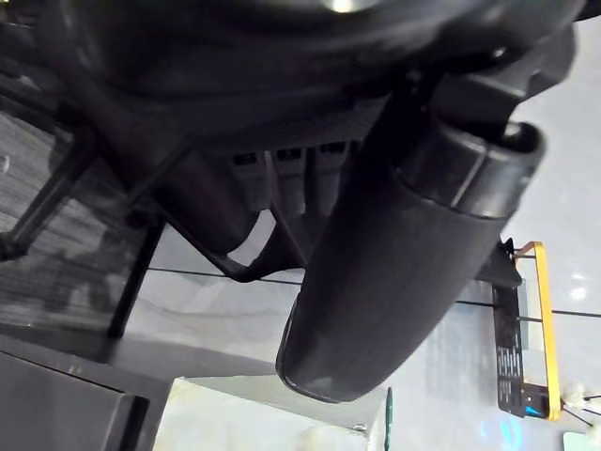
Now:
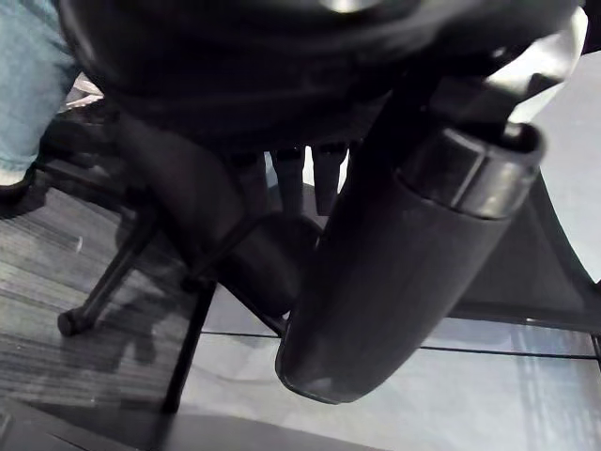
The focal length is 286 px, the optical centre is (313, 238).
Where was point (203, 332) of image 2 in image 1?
[150, 268]
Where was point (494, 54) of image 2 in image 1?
on the gripper
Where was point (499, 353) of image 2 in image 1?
hidden
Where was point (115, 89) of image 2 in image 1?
on the gripper
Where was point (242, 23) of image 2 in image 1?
on the gripper
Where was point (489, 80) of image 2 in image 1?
on the gripper
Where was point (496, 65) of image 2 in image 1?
on the gripper
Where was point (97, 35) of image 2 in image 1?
on the gripper
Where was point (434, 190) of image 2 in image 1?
on the gripper
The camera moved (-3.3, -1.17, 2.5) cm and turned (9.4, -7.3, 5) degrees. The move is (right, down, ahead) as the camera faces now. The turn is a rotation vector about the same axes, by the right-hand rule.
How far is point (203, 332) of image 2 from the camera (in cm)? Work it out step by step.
Same point in image 1: (150, 268)
Lens distortion: small
Without the rotation = (150, 268) rotated by (-9.4, 7.3, -5) degrees = (196, 326)
Disparity in x = 196 - 203 = -7 px, too small to triangulate
Estimated depth ≈ 90.1 cm
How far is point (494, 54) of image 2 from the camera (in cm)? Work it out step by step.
Same point in image 1: it moves with the camera, so can't triangulate
Estimated depth ≈ 4.1 cm
